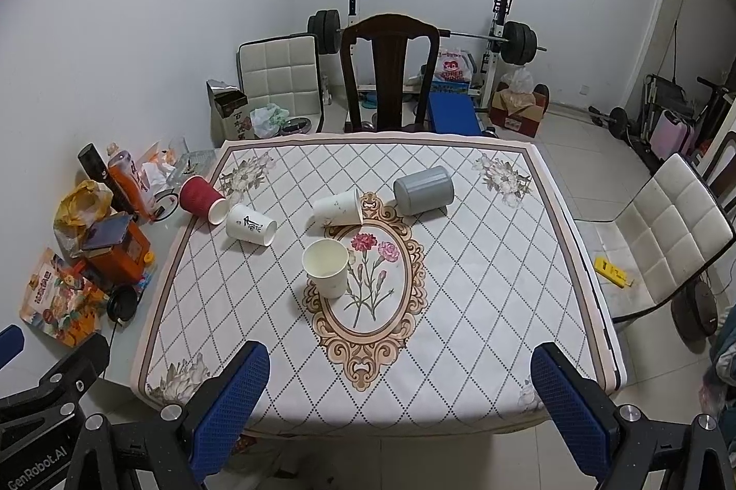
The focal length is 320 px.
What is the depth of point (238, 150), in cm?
77.3
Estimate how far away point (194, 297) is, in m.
0.514
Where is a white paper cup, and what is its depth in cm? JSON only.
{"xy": [342, 209], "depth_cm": 57.5}
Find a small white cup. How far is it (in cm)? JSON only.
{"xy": [245, 223], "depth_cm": 54.8}
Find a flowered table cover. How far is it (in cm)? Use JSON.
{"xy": [449, 302], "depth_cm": 53.4}
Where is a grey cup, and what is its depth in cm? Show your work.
Position in the image: (426, 190)
Endpoints: (417, 172), (429, 210)
Span in the image = sqrt((429 - 417)^2 + (210 - 172)^2) = 40 px
Actual span ≈ 7.6 cm
Distance = focal length * actual span / span in the image = 320 * 7.6 / 40 = 60.8 cm
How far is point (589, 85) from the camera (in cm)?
220.3
